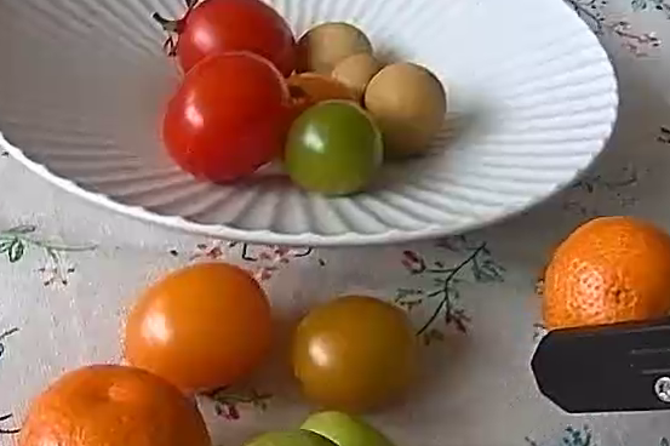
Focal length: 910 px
To start with the rightmost of the two items in the image, which should the arm pick up, the orange tomato at (x=199, y=324) or the green tomato at (x=332, y=148)?
A: the green tomato
B: the orange tomato
A
In a left-right mirrored copy of this photo, which side shows the large mandarin at (x=108, y=445), right or left?
A: right
B: left
A
Going straight to the orange tomato at (x=199, y=324) from the green tomato at (x=332, y=148), does the wrist move toward the image's left or right side?
A: right
B: left
B
